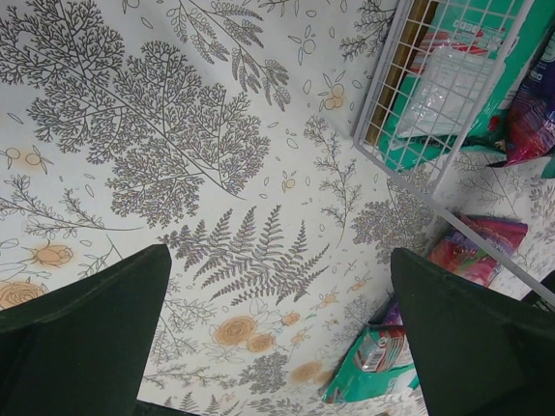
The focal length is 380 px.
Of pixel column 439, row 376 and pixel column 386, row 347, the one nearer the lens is pixel column 439, row 376.
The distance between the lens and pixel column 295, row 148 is 10.2 inches.
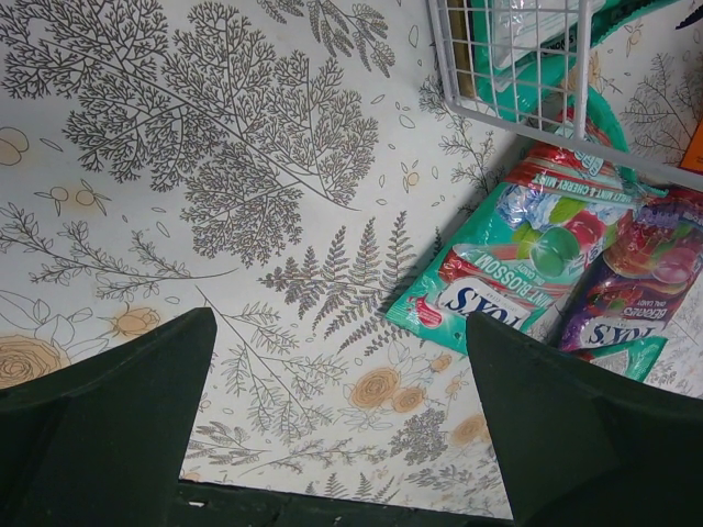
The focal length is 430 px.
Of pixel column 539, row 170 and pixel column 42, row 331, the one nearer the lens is pixel column 42, row 331.
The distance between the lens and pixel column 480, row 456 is 17.6 inches.
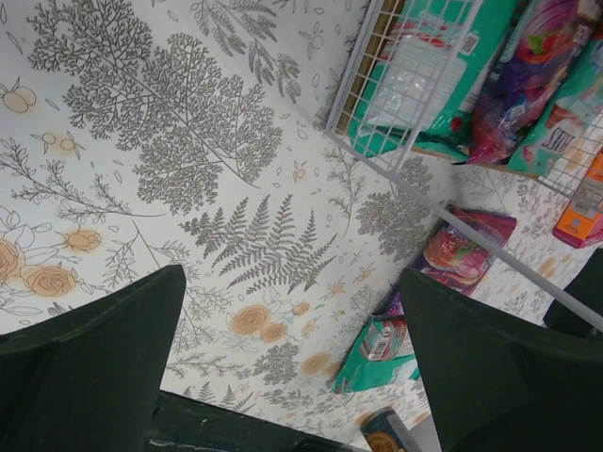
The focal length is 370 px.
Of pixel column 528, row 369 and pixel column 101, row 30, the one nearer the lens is pixel column 528, row 369.
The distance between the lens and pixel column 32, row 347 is 2.6 inches.
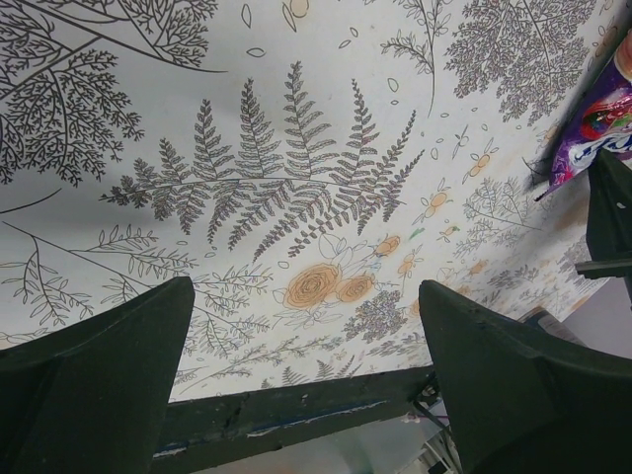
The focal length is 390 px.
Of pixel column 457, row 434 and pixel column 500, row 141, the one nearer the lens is pixel column 457, row 434.
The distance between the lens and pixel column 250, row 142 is 6.3 inches.
